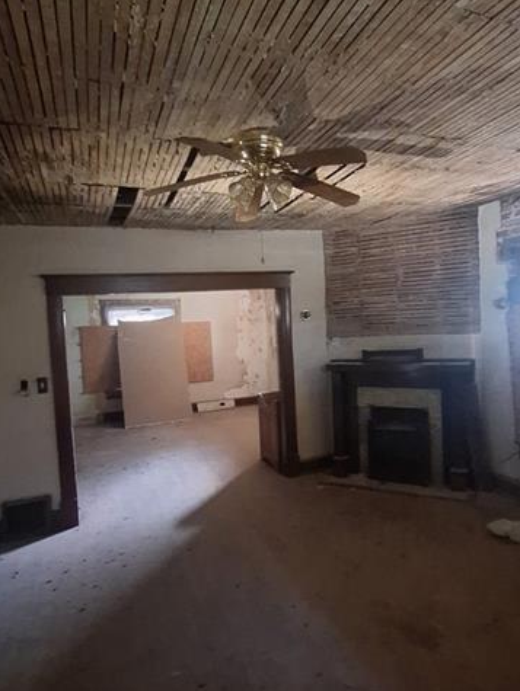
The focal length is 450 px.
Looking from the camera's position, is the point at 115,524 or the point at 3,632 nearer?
the point at 3,632

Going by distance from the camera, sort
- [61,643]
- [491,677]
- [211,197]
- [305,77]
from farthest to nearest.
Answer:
[211,197] > [61,643] > [491,677] > [305,77]

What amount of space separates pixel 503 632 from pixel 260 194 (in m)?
2.44

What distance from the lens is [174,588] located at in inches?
110

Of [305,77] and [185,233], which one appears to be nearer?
[305,77]

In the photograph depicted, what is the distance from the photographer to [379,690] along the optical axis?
6.21 feet

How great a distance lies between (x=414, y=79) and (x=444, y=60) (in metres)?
0.14

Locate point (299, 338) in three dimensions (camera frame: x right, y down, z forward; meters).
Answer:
(0.42, -0.08, 4.59)

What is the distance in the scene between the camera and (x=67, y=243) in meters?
3.80

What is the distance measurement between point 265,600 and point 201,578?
1.59ft

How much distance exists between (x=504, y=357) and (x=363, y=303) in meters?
1.39

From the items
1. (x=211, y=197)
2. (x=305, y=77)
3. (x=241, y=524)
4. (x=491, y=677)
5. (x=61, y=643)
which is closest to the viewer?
(x=305, y=77)

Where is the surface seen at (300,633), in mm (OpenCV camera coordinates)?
(213, 1422, 2281)

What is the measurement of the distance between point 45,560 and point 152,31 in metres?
3.32

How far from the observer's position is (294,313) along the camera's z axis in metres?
4.55

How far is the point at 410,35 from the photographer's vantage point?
1.36 meters

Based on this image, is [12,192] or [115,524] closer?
[12,192]

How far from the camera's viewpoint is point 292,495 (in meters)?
4.10

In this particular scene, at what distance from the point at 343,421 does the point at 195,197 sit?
252 cm

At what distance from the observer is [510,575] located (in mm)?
2594

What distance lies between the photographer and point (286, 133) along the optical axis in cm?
205

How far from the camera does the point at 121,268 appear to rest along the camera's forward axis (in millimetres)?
3941

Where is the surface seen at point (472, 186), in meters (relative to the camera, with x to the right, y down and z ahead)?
(1.51, -1.12, 3.08)
